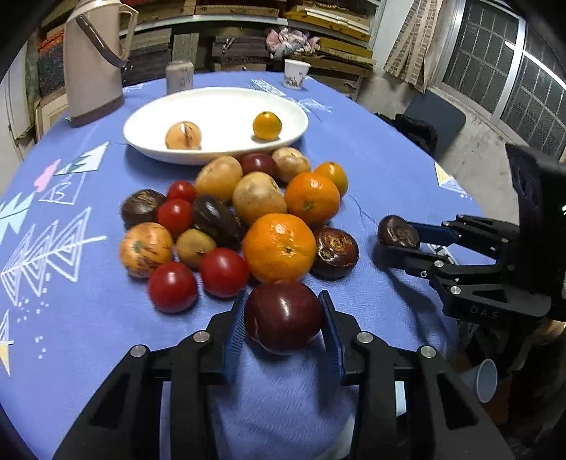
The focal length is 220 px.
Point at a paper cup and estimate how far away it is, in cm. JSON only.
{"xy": [295, 69], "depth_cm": 45.4}
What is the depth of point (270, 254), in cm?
12.5
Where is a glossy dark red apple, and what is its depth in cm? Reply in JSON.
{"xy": [283, 312], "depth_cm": 9.4}
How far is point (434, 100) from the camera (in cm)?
93.5
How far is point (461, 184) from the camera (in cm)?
104.8
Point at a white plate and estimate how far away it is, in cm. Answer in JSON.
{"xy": [225, 114], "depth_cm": 30.7}
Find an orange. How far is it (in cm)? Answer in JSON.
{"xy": [279, 245], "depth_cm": 12.5}
